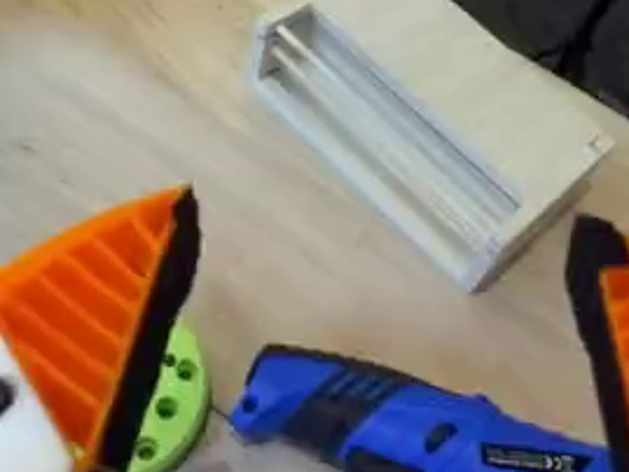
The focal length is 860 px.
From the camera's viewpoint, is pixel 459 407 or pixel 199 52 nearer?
pixel 459 407

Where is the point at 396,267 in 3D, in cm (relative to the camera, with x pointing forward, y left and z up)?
(46.3, -4.5, -1.7)

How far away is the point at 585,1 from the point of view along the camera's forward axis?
6.495 feet

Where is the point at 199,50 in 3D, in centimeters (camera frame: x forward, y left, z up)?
(51.2, 6.8, 11.2)

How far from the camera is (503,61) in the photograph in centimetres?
48.3

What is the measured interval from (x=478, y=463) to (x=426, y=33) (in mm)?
241

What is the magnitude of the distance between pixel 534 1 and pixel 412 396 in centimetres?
174.2

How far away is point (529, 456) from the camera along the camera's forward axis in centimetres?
37.4

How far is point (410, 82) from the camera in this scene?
46.0cm

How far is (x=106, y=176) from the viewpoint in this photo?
0.46m

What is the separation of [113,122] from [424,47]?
178 millimetres

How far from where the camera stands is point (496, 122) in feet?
1.50

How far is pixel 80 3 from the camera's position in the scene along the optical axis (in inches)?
20.20

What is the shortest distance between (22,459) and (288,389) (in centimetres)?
26.8

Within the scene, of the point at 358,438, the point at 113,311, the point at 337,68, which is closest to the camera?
the point at 113,311

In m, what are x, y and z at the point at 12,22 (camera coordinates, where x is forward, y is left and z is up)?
(0.497, 0.173, 0.124)

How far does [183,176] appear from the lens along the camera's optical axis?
0.47 metres

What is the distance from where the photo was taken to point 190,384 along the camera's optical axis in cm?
38.9

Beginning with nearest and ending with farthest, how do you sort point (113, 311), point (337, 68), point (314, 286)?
point (113, 311) < point (314, 286) < point (337, 68)

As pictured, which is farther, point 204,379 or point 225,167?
point 225,167

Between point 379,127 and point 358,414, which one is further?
point 379,127

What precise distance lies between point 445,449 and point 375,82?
0.672 feet

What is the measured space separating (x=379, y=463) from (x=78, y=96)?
0.848 ft
